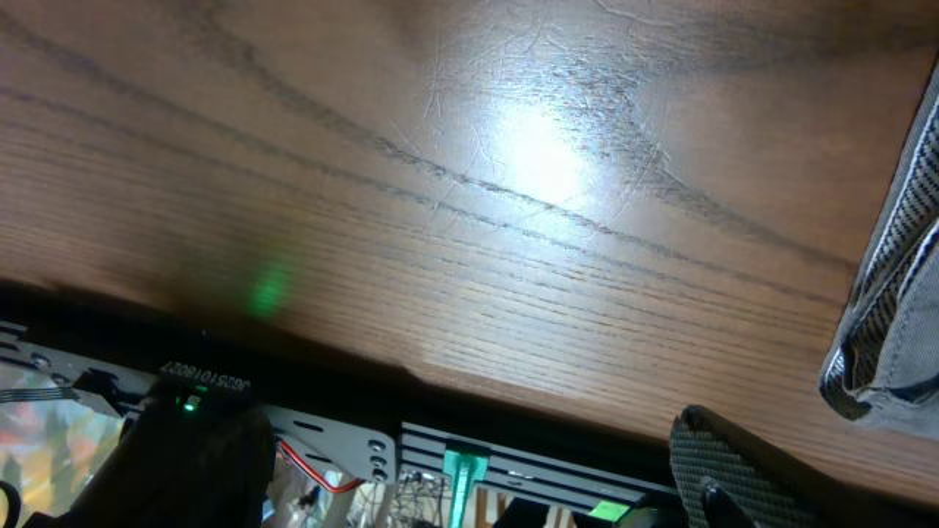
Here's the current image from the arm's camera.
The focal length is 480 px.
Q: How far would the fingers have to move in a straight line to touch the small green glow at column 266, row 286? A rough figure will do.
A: About 14 cm
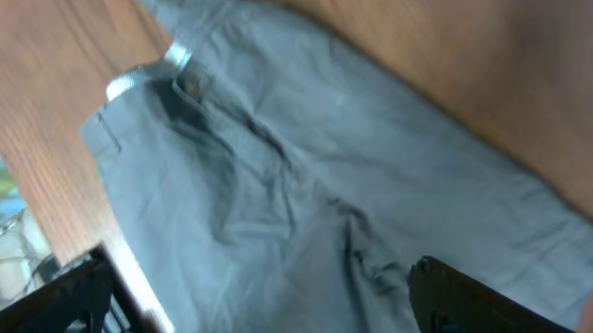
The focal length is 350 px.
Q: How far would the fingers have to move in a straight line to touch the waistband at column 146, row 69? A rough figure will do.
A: About 32 cm
